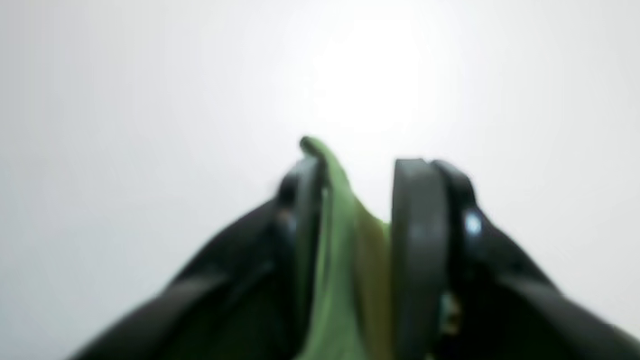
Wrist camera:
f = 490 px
(1) Could you estimate how far the point at [496, 8] is from the camera? (Unit: cm) Leave out the unit.
Solution: 17
(2) Could you estimate how far the point at [282, 128] is from the camera? (Unit: cm) Leave out the unit.
Solution: 16
(3) Could you estimate how far the point at [513, 189] is from the camera? (Unit: cm) Leave out the unit.
Solution: 16
(4) Could you estimate how far the point at [233, 170] is from the camera? (Unit: cm) Leave out the unit.
Solution: 15
(5) Could you estimate how far the point at [527, 207] is from the camera? (Unit: cm) Leave out the unit.
Solution: 16
(6) Could you estimate how far the point at [331, 74] is from the camera? (Unit: cm) Leave out the unit.
Solution: 16
